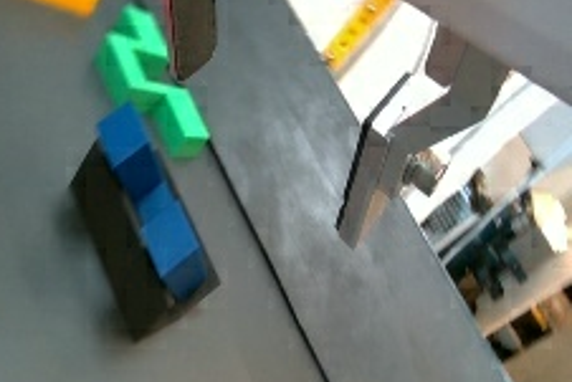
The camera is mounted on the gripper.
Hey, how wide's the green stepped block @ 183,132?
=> It measures about 5.1 cm.
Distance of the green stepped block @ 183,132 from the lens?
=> It's about 45.9 cm away.
